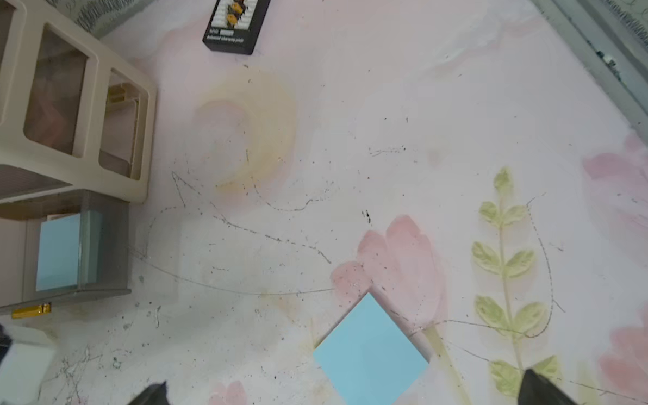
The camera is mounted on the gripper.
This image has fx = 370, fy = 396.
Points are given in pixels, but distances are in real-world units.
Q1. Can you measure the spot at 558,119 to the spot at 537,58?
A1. Around 6.4 centimetres

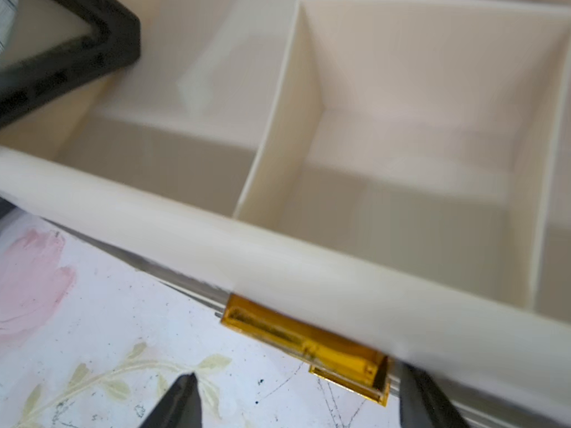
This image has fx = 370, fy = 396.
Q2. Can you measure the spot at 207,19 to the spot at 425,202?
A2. Around 9.7 centimetres

